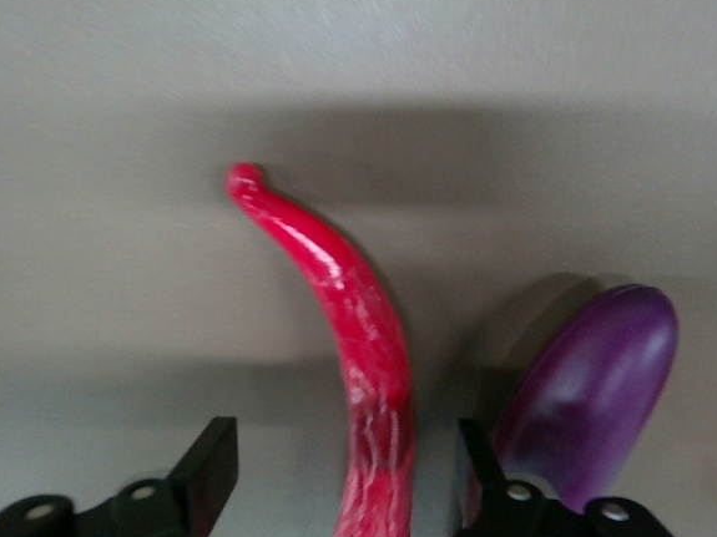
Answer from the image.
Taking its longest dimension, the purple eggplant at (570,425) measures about 0.069 meters.
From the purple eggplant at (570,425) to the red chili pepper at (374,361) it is 0.064 meters.
